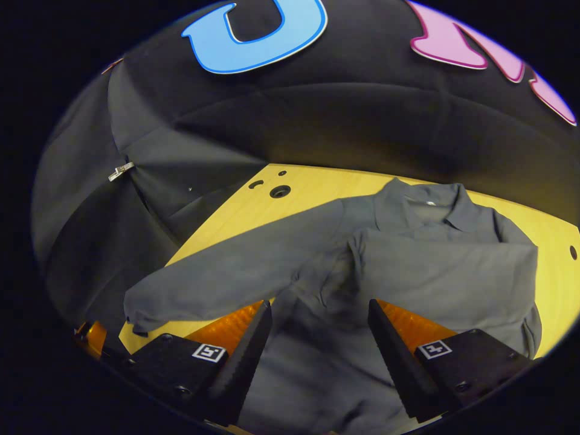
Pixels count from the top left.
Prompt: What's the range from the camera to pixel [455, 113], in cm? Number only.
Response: 18.2

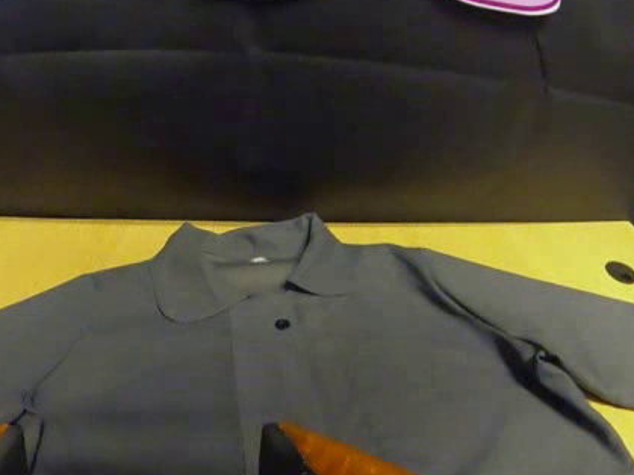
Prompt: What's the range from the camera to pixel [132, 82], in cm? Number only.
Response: 41.9

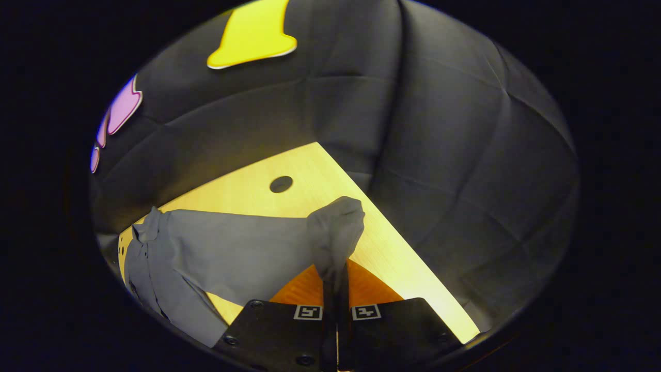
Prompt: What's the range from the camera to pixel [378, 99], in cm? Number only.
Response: 34.0

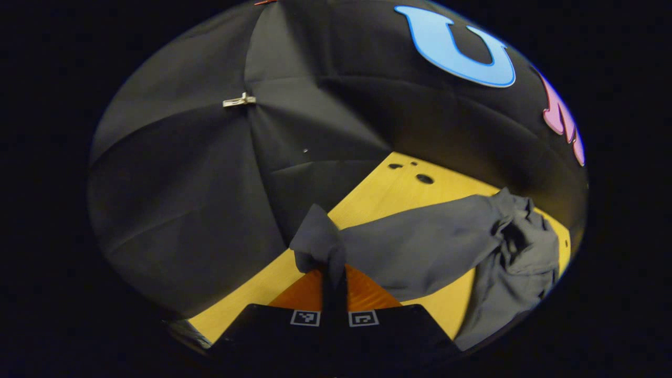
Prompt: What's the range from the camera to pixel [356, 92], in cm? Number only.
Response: 42.3

